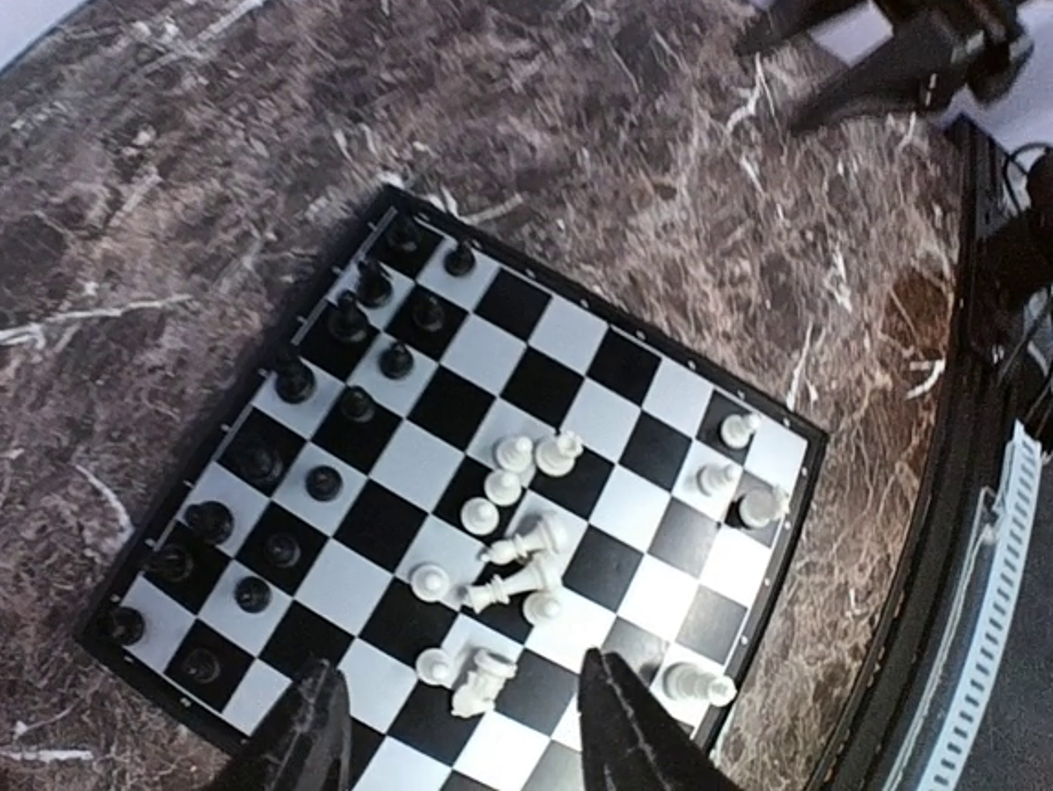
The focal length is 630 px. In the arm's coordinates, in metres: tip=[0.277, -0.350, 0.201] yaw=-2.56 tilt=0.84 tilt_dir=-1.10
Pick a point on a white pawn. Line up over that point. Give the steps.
White pawn: at (558, 452)
Going straight down, the gripper lands at: (415, 641)
Offset right in the image ≈ 0.061 m
Offset up in the image ≈ 0.080 m
Image right, in the arm's axes = (cos(yaw), sin(yaw)) = (cos(-2.56), sin(-2.56)) = (-0.836, -0.549)
Image up, in the arm's axes = (-sin(yaw), cos(yaw)) = (0.549, -0.836)
Move = offset right × image right + offset up × image up = 0.061 × (-0.836, -0.549) + 0.080 × (0.549, -0.836) = (-0.007, -0.100) m
Goal = tip + move = (0.277, -0.350) + (-0.007, -0.100) = (0.270, -0.450) m
Length of the move = √((-0.007)² + (-0.100)²) = 0.100 m
Already lined up (within 0.02 m)? 0.100 ≥ 0.02, so no
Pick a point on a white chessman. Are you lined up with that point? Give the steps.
White chessman: at (549, 534)
Going straight down, the gripper lands at: (415, 641)
Offset right in the image ≈ 0.056 m
Offset up in the image ≈ 0.045 m
Image right, in the arm's axes = (cos(yaw), sin(yaw)) = (cos(-2.56), sin(-2.56)) = (-0.836, -0.549)
Image up, in the arm's axes = (-sin(yaw), cos(yaw)) = (0.549, -0.836)
Move = offset right × image right + offset up × image up = 0.056 × (-0.836, -0.549) + 0.045 × (0.549, -0.836) = (-0.022, -0.068) m
Goal = tip + move = (0.277, -0.350) + (-0.022, -0.068) = (0.255, -0.418) m
Length of the move = √((-0.022)² + (-0.068)²) = 0.071 m
Lined up (within 0.02 m)? 0.071 ≥ 0.02, so no
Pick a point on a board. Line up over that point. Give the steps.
Board: at (672, 584)
Going straight down, the gripper lands at: (415, 641)
Offset right in the image ≈ 0.119 m
Offset up in the image ≈ 0.020 m
Image right, in the arm's axes = (cos(yaw), sin(yaw)) = (cos(-2.56), sin(-2.56)) = (-0.836, -0.549)
Image up, in the arm's axes = (-sin(yaw), cos(yaw)) = (0.549, -0.836)
Move = offset right × image right + offset up × image up = 0.119 × (-0.836, -0.549) + 0.020 × (0.549, -0.836) = (-0.089, -0.082) m
Goal = tip + move = (0.277, -0.350) + (-0.089, -0.082) = (0.188, -0.432) m
Length of the move = √((-0.089)² + (-0.082)²) = 0.121 m
Already lined up (within 0.02 m)? 0.121 ≥ 0.02, so no
